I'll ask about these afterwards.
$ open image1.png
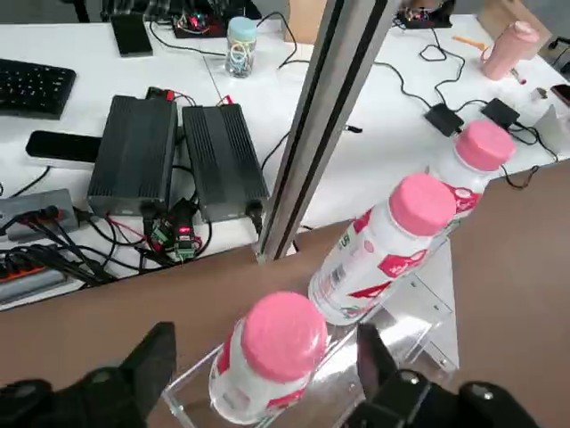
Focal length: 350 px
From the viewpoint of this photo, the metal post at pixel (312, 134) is 354 mm away.
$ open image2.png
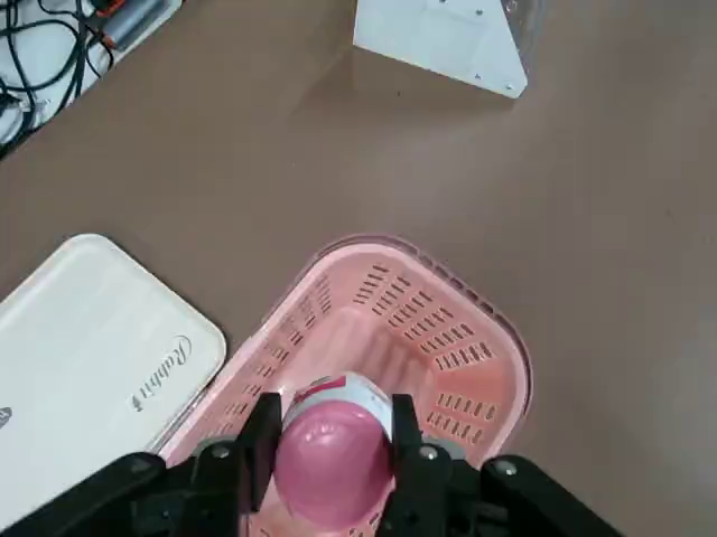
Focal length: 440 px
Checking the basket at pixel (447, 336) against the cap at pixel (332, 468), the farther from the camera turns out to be the basket.
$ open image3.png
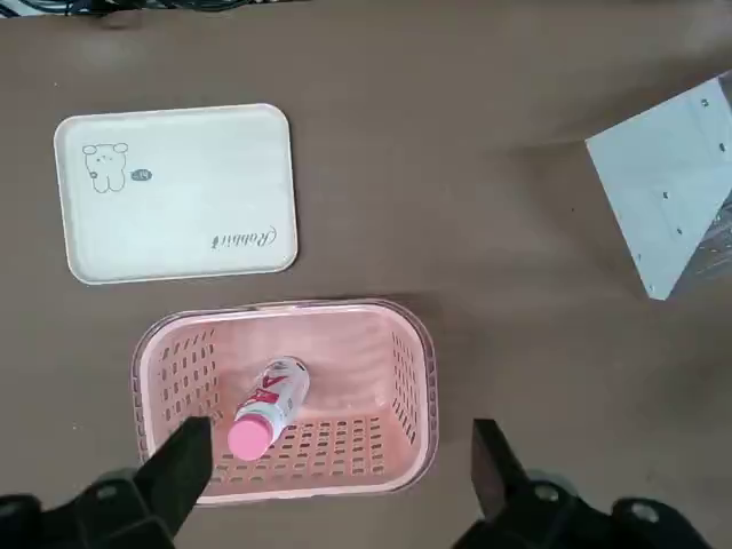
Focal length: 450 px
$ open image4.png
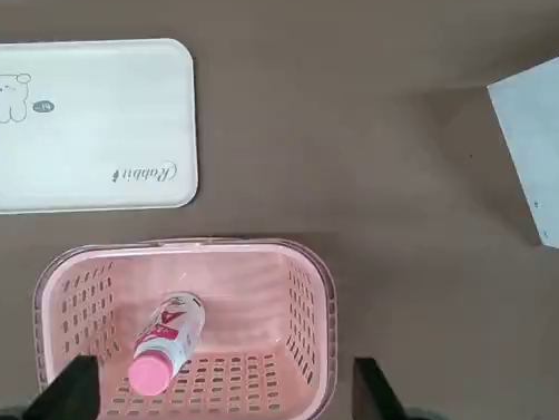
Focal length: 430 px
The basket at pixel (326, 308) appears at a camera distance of 428 mm.
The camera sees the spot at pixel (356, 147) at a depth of 598 mm.
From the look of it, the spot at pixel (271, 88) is 584 mm from the camera.
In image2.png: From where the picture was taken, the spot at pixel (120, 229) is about 493 mm away.
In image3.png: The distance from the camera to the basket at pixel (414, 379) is 464 mm.
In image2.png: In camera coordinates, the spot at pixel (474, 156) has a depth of 564 mm.
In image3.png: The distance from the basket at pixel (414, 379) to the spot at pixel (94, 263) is 455 mm.
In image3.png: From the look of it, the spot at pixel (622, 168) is 549 mm from the camera.
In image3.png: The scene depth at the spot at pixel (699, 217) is 462 mm.
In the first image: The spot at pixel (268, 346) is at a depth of 152 mm.
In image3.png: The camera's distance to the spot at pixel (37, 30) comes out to 576 mm.
